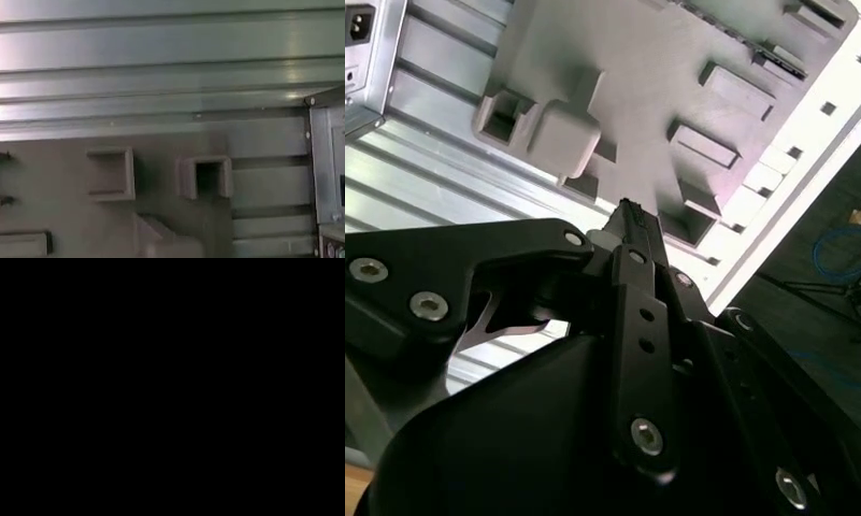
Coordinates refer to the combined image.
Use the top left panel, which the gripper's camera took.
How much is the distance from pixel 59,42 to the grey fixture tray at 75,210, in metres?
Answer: 0.13
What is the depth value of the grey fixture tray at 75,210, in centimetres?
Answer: 35
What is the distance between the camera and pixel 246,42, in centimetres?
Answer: 39
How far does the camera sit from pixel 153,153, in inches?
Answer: 14
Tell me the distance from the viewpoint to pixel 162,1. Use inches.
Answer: 15
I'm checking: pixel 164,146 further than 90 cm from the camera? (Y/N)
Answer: N
